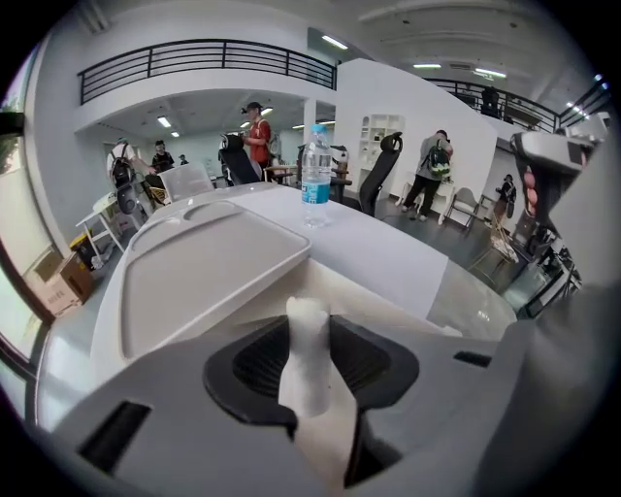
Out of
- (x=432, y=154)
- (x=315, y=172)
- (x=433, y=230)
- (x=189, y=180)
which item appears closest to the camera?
(x=315, y=172)

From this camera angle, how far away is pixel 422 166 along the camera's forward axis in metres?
1.937

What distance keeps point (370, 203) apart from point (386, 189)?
261.2cm

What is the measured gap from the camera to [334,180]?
1.006m

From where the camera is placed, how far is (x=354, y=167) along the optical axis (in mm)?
3268

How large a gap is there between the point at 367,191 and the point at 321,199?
1.060 m

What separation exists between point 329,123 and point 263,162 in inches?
194.69

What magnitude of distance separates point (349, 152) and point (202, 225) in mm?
4482

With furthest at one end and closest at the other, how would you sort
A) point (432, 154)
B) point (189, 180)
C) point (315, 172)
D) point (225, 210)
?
point (432, 154) → point (189, 180) → point (315, 172) → point (225, 210)

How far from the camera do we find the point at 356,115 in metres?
2.965

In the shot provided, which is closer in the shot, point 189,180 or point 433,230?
point 189,180

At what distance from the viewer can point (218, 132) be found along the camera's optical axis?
4.371 meters

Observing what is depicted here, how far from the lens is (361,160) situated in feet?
11.135

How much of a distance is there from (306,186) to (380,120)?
4007mm

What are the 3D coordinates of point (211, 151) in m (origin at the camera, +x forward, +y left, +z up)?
(4.609, 3.981, 3.815)

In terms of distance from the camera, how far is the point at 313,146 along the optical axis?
0.256 metres

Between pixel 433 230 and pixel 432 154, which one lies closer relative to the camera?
pixel 432 154

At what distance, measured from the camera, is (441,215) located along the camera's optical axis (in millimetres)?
2213

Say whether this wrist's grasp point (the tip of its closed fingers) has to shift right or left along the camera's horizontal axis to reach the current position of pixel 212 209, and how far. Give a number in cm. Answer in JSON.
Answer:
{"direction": "left", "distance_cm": 18.8}

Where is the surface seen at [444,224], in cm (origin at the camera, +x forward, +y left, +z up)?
(226.7, -265.9, 43.2)

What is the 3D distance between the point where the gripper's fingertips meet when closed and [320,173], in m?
0.271

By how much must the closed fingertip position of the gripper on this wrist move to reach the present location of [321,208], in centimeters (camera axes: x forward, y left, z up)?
(21.6, -1.8, 14.1)

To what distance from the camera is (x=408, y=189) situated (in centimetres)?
272.3

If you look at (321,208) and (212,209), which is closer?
(212,209)

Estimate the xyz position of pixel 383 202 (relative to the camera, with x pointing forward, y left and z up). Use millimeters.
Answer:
(3007, -1653, 994)

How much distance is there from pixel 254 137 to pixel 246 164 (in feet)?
2.529
